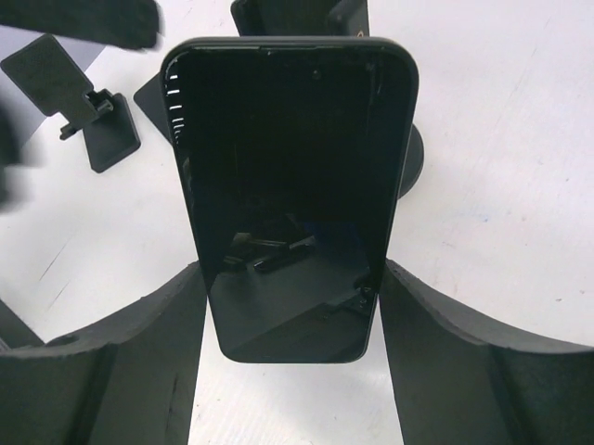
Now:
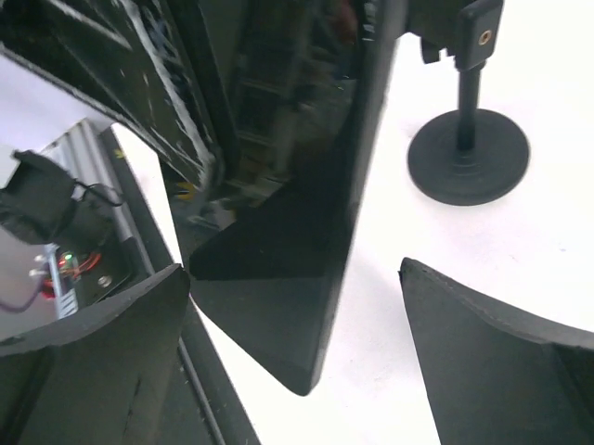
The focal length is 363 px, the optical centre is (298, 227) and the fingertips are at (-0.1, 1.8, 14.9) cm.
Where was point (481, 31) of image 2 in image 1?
[354, 32]
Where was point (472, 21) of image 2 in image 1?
[344, 24]
